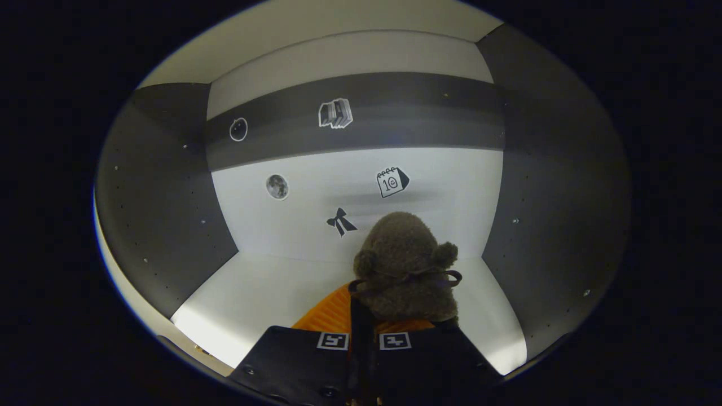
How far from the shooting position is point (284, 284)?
0.238 meters

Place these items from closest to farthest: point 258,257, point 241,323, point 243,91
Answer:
point 241,323 → point 243,91 → point 258,257

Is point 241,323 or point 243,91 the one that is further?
point 243,91

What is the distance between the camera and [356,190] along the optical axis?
241mm

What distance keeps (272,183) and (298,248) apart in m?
0.133

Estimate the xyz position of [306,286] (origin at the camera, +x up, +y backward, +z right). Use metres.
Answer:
(-0.133, -0.234, -0.083)

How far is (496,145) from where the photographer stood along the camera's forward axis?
185 millimetres

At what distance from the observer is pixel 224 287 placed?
0.217 metres

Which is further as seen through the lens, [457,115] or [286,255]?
[286,255]

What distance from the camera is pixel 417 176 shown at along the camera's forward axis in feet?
0.731

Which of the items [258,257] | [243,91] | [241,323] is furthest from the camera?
[258,257]

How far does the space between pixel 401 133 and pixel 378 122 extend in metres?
0.034

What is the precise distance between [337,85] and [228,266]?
0.411 meters

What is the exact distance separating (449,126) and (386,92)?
0.093 metres

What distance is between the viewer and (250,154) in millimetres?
236

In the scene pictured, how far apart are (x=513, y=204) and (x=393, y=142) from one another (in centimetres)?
18.5

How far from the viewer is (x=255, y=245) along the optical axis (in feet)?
1.014

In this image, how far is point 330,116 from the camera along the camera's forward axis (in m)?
0.205

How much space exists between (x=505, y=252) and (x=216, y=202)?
50.4cm

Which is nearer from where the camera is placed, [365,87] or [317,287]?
[365,87]

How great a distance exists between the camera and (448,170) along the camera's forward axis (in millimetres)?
213

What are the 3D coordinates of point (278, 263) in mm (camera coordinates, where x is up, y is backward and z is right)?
(-118, -291, -153)

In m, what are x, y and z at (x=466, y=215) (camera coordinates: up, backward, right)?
(-0.013, -0.233, 0.155)
